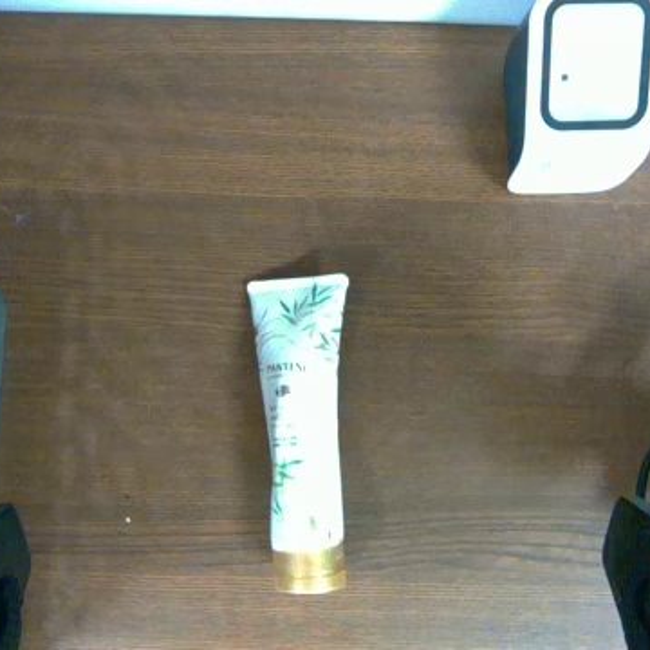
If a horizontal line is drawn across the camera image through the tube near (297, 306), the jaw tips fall below it.
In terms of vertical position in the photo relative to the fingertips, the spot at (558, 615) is further down.
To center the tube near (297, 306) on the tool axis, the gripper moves 0.02 metres to the left and 0.10 metres down.
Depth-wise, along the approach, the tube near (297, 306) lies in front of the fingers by 0.31 metres.
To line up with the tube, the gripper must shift left.
